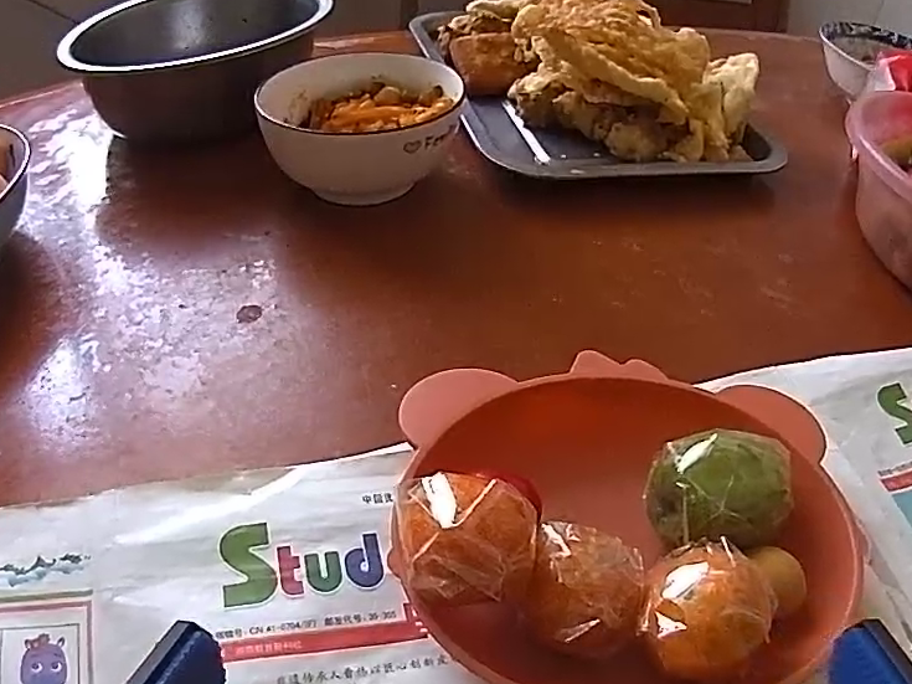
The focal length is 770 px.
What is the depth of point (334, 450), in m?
0.288
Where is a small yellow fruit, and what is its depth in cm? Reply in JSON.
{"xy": [777, 580], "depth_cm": 23.7}
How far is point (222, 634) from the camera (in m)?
0.226
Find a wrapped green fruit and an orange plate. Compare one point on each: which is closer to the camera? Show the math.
Wrapped green fruit: at (720, 489), depth ~ 24.1 cm
Orange plate: at (623, 442), depth ~ 29.0 cm
Comparison: 24.1 < 29.0
Closer: wrapped green fruit
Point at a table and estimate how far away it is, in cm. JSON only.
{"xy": [273, 281], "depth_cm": 35.4}
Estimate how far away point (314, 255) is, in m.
0.370
